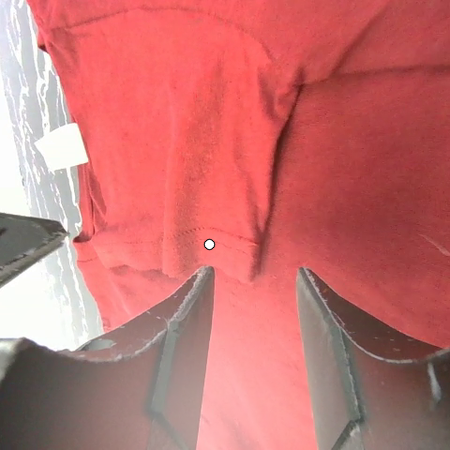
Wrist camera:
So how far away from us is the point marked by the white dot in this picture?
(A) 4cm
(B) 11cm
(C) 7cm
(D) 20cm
D
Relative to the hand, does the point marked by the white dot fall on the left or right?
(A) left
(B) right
A
